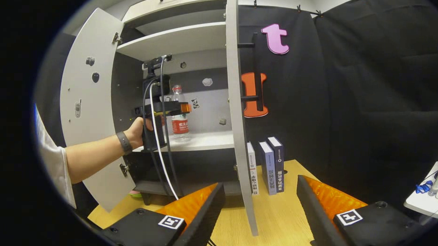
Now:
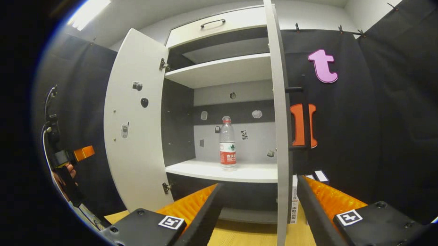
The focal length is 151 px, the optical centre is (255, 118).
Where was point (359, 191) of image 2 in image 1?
[312, 157]
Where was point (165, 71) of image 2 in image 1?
[117, 44]
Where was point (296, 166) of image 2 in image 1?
[250, 133]
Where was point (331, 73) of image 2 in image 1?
[283, 46]
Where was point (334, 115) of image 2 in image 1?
[283, 85]
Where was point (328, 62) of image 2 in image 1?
[281, 36]
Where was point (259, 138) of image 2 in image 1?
[211, 106]
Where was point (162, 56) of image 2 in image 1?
[117, 30]
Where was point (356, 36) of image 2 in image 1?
[313, 15]
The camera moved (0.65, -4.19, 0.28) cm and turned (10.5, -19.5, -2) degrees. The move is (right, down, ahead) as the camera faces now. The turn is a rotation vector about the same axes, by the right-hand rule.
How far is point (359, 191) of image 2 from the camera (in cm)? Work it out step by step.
In image 1: (312, 157)
Lens distortion: too large to triangulate
Depth by eye ≈ 77.1 cm
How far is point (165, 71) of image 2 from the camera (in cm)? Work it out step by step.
In image 1: (117, 44)
Lens distortion: too large to triangulate
Depth by eye ≈ 56.8 cm
